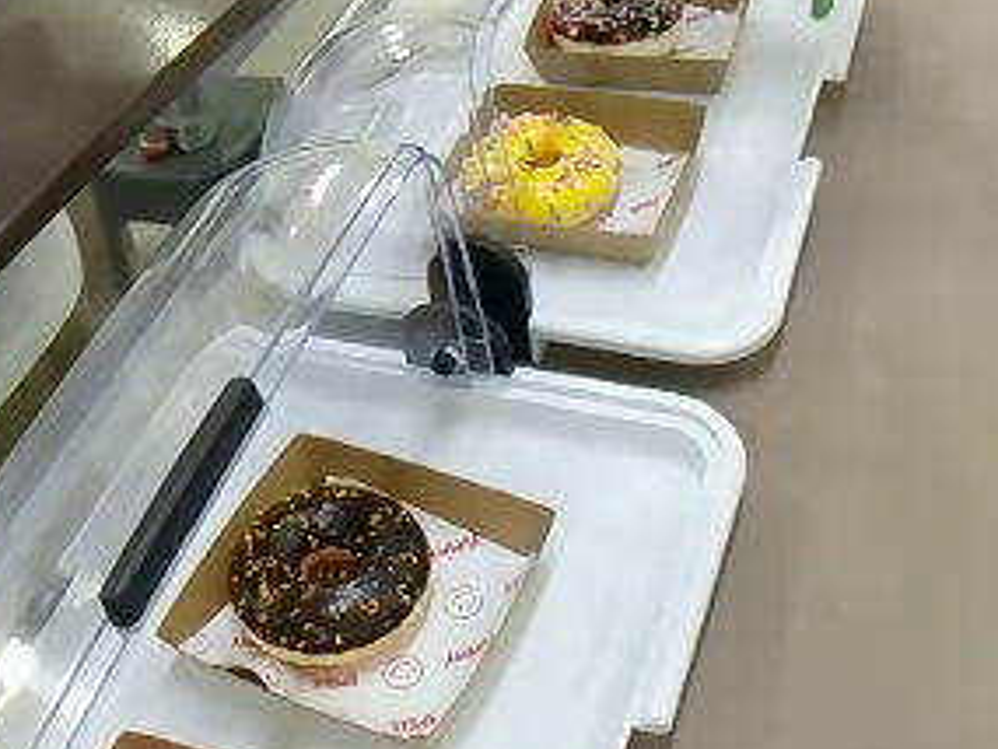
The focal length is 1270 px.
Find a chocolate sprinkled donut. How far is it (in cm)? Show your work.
Location: (337, 568)
Opposite edges: (245, 629), (411, 519)
Span in the image = sqrt((411 - 245)^2 + (629 - 519)^2) = 199 px
Real span: about 9.2 cm
Depth = focal length * real span / span in the image = 1270 * 9.2 / 199 = 58.7 cm
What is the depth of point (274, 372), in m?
0.427
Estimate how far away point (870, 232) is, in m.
0.715
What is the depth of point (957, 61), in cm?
81.6
